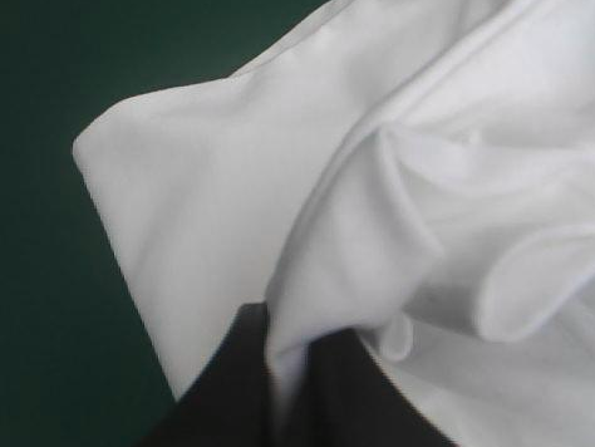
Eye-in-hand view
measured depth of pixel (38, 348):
9 in
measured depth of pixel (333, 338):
4 in
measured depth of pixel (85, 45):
10 in
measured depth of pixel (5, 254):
10 in
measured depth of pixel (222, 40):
9 in
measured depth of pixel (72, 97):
10 in
